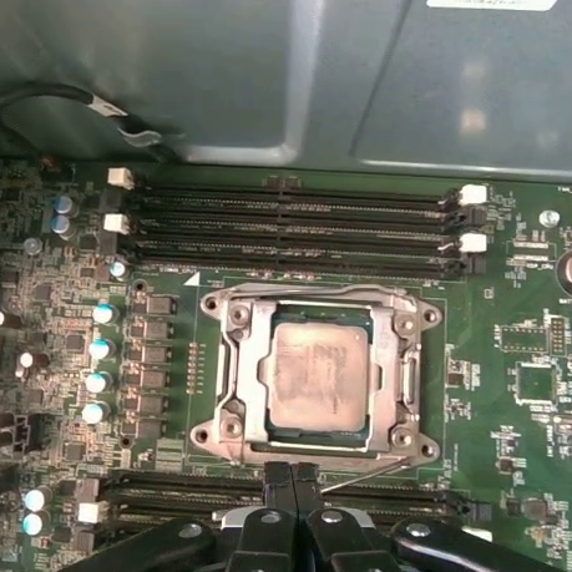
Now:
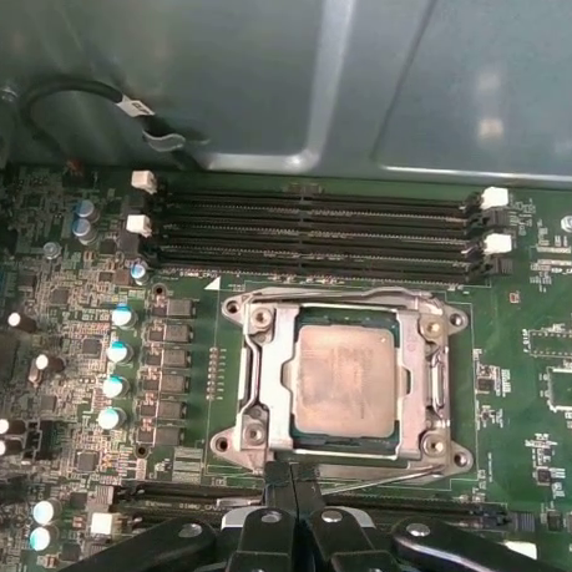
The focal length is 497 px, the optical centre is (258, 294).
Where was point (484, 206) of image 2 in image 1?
[462, 202]
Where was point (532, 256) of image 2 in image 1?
[509, 251]
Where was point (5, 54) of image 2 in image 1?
out of view
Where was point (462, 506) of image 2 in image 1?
[428, 494]
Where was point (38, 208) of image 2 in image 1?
[17, 202]
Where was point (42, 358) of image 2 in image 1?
[27, 356]
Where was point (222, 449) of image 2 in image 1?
[202, 440]
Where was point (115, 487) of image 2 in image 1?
[100, 479]
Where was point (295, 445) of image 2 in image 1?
[270, 438]
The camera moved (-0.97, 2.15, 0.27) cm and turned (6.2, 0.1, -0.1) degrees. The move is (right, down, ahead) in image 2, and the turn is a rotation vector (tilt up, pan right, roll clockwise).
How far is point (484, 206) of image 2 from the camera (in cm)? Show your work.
In image 1: (462, 202)
Lens distortion: small
Corrected for the turn = (462, 202) rotated by (-6.2, -0.1, 0.1) degrees = (458, 257)
Shift in y = 257 - 206 = 51 px
Pixels from centre = 257 - 294 = -37 px
Depth = (focal length * move down - pixels from centre * move ahead) / shift = (497 * 2.15 - (-37) * 0.27) / 51 = (1068.55 - (-9.99)) / 51 = 1078.54 / 51 = 21.1 cm
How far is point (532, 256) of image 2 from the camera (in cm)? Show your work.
In image 1: (509, 251)
Lens distortion: small
Corrected for the turn = (509, 251) rotated by (-6.2, -0.1, 0.1) degrees = (507, 305)
Shift in y = 305 - 256 = 49 px
Pixels from centre = 305 - 294 = 11 px
Depth = (focal length * move down - pixels from centre * move ahead) / shift = (497 * 2.15 - 11 * 0.27) / 49 = (1068.55 - 2.97) / 49 = 1065.58 / 49 = 21.7 cm
